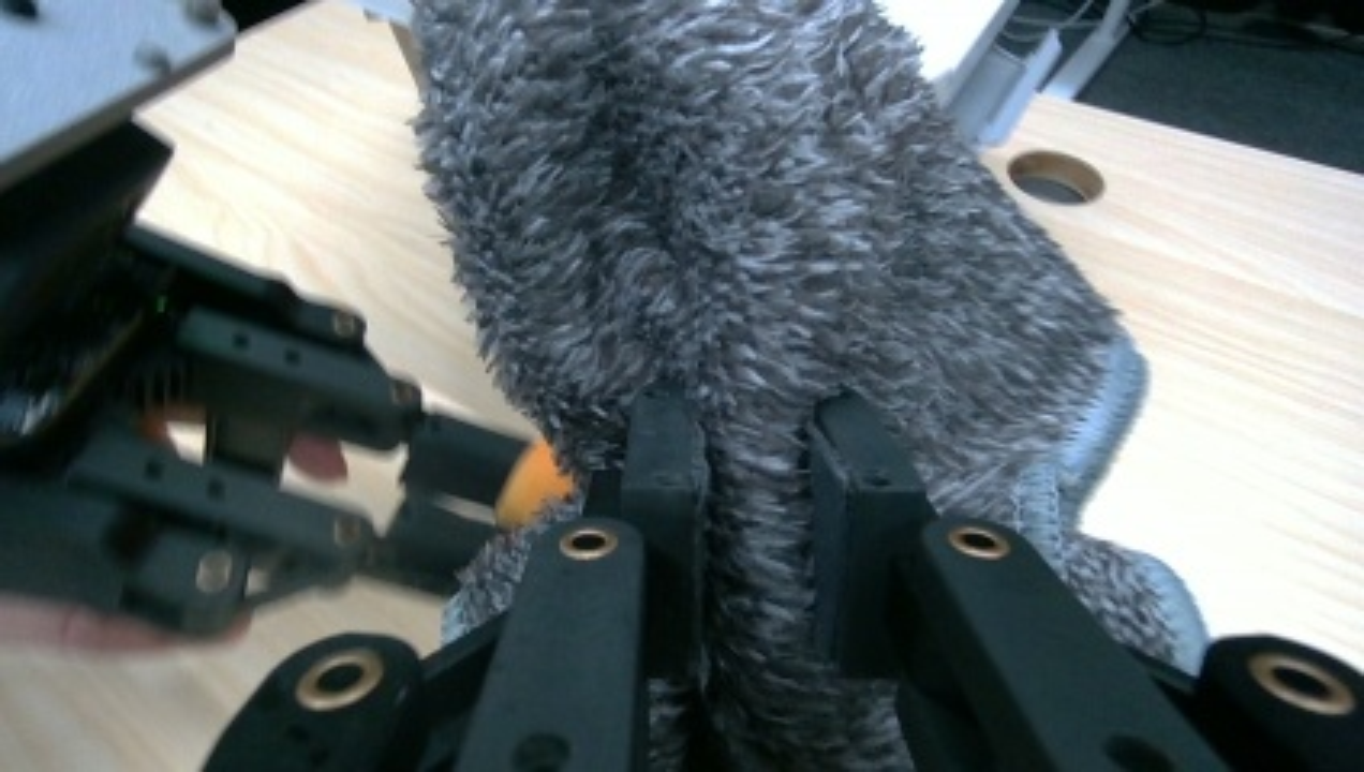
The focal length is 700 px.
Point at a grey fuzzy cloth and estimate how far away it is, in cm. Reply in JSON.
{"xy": [741, 233], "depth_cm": 8.8}
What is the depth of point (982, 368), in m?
0.11
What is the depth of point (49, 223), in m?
0.12
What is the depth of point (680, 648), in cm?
7.7
